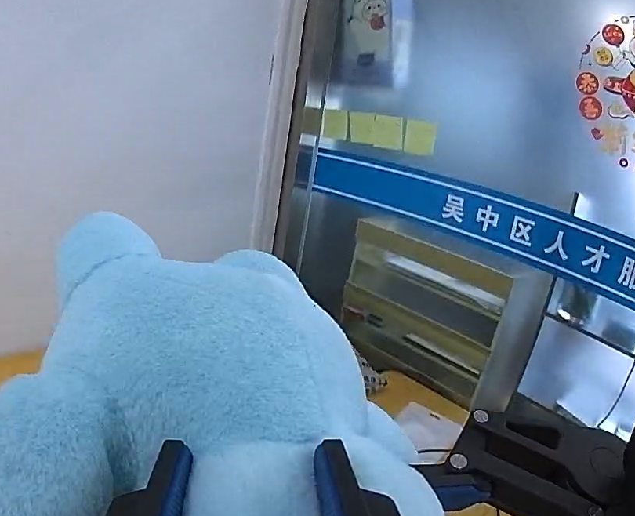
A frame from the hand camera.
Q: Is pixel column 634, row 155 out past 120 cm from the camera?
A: no
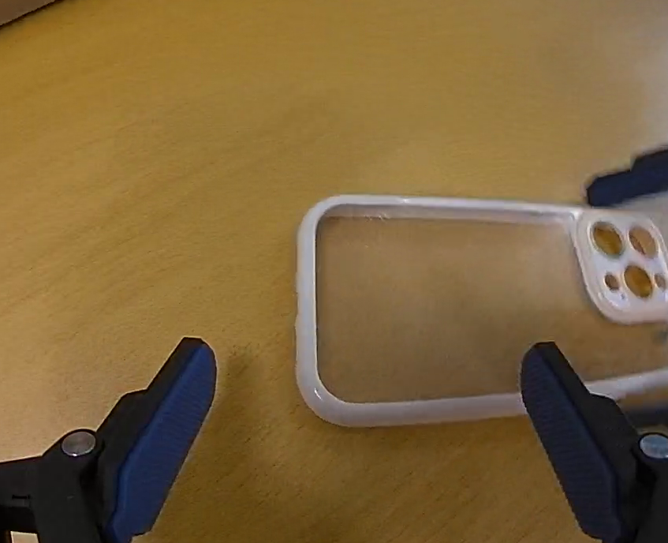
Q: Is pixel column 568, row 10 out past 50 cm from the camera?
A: no
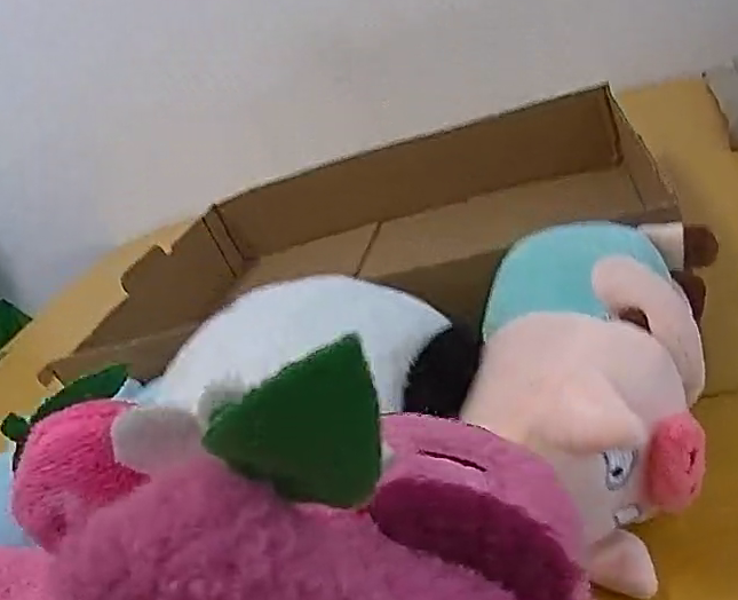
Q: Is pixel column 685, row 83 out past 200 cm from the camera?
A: no
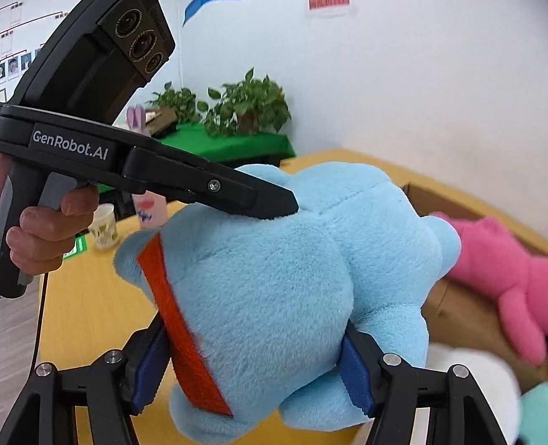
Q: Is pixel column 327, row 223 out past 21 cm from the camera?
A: no
